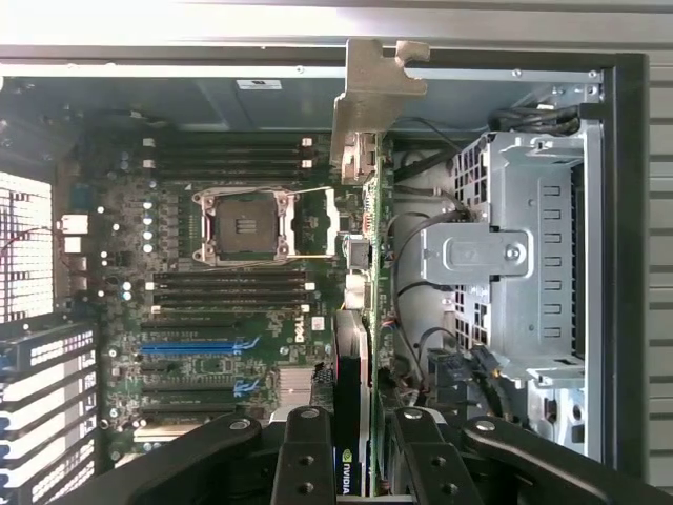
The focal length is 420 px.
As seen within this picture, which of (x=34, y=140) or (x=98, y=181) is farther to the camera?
(x=98, y=181)

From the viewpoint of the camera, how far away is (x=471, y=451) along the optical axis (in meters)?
0.095

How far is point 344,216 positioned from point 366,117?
271 mm

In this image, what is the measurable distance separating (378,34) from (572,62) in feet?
0.723

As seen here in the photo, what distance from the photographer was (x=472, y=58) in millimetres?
259

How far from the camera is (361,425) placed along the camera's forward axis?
0.129 metres

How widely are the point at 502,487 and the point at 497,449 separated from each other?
0.40 inches

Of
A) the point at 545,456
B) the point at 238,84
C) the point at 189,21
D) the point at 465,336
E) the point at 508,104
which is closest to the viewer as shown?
the point at 545,456

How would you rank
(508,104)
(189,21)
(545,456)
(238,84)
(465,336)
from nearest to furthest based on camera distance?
(545,456)
(238,84)
(508,104)
(465,336)
(189,21)

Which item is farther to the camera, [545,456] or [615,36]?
[615,36]

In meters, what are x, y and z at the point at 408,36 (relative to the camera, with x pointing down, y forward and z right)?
(-0.227, 0.422, 0.075)

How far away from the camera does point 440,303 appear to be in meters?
0.420

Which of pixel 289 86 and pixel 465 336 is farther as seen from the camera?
pixel 465 336

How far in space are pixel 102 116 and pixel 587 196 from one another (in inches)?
14.94

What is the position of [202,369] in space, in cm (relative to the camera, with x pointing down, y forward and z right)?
(10.9, 40.1, -12.9)

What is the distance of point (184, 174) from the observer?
1.307 feet

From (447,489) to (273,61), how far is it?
248 mm

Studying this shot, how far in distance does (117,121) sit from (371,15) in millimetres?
272

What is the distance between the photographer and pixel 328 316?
1.326 ft

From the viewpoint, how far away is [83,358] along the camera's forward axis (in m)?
0.372

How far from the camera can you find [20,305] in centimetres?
32.1

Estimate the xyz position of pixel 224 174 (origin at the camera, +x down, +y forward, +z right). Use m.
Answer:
(-0.080, 0.400, -0.107)

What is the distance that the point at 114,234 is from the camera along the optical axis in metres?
0.396
